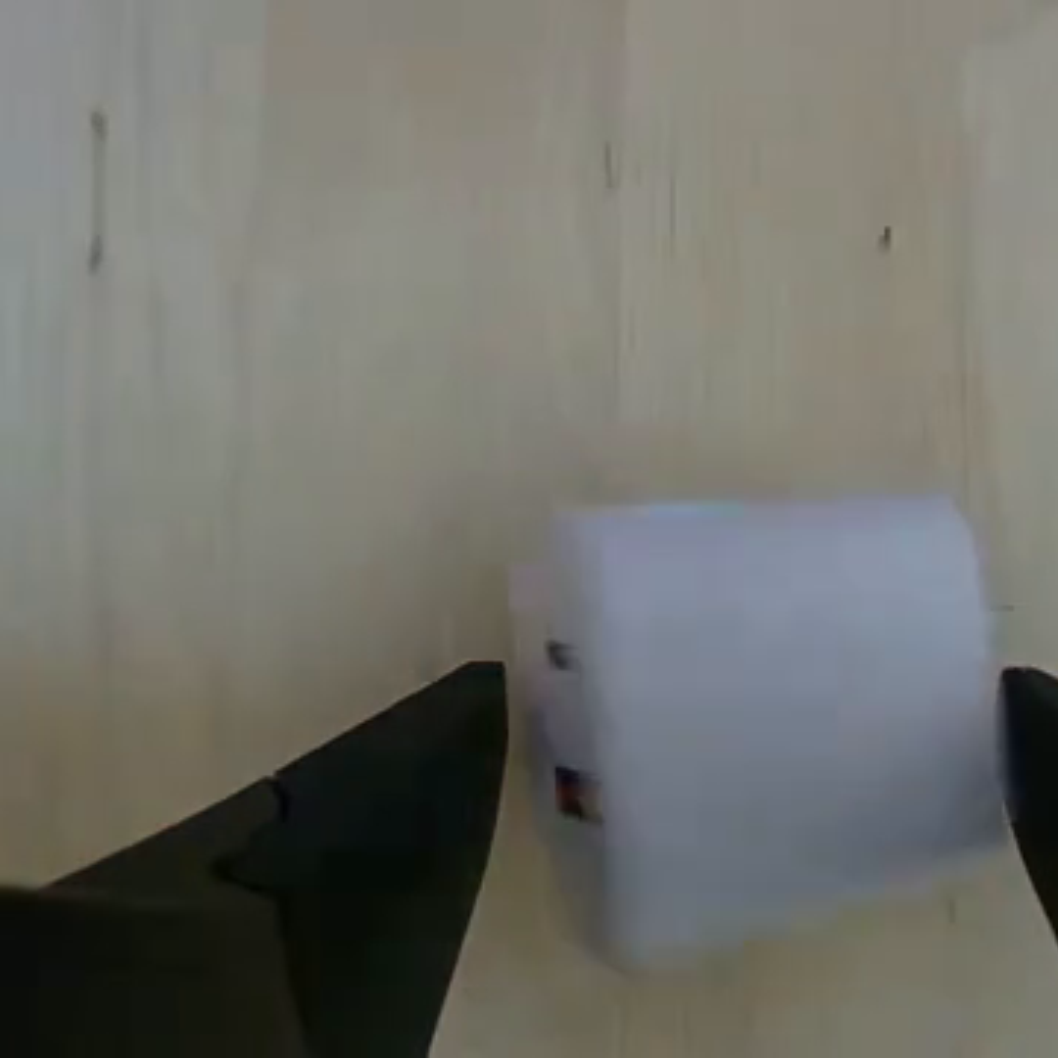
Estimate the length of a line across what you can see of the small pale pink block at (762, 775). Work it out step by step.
Real span ≈ 4.4 cm
Edges: (735, 501), (778, 931)
Apparent span = √((778 - 735)² + (931 - 501)²) = 432 px
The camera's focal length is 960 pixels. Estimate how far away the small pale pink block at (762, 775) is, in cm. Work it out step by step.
Depth = focal length × real span / apparent span = 960 × 4.4 / 432 = 9.8 cm
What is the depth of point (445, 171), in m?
0.126
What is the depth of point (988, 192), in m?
0.134
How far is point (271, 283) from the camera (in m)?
0.122
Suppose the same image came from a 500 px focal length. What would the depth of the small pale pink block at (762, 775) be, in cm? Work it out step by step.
Depth = focal length × real span / apparent span = 500 × 4.4 / 432 = 5.1 cm
